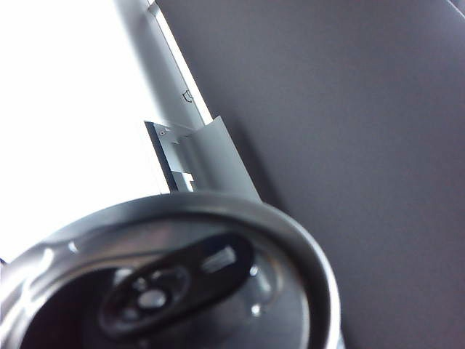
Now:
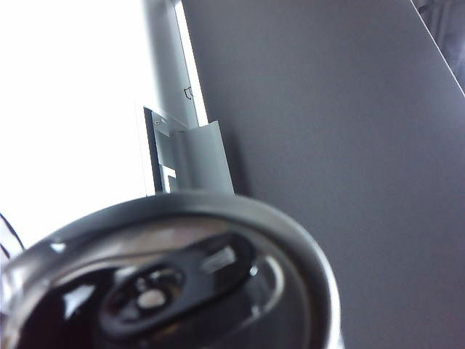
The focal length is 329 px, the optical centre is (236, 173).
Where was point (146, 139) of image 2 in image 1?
[153, 151]
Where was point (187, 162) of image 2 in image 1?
[200, 164]
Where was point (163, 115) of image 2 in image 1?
[166, 124]
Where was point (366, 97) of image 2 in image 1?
[363, 50]
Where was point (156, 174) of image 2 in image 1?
[170, 180]
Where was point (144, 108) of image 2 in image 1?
[146, 122]
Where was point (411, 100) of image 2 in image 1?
[411, 40]
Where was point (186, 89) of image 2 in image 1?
[184, 93]
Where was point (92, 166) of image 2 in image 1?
[105, 190]
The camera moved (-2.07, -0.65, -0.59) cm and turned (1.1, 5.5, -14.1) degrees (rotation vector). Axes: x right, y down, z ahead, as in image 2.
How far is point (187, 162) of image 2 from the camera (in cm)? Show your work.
Same point in image 1: (200, 164)
Lens distortion: small
With the camera's turn undone = (200, 164) rotated by (-1.1, -5.5, 14.1) degrees = (171, 158)
Parallax in x = 171 - 187 = -16 px
Pixels from centre = 171 - 236 = -65 px
Depth = (focal length * move right - pixels from centre * move ahead) / parallax = (329 * (-2.07) - (-65) * (-0.59)) / (-16) = (-681.03 - 38.35) / (-16) = -719.38 / (-16) = 45.0 cm
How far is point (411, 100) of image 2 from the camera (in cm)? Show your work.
Same point in image 1: (411, 40)
Lens distortion: small
With the camera's turn undone = (411, 40) rotated by (-1.1, -5.5, 14.1) degrees = (396, 94)
Parallax in x = 396 - 411 = -15 px
Pixels from centre = 396 - 236 = 160 px
Depth = (focal length * move right - pixels from centre * move ahead) / parallax = (329 * (-2.07) - 160 * (-0.59)) / (-15) = (-681.03 - (-94.4)) / (-15) = -586.63 / (-15) = 39.1 cm
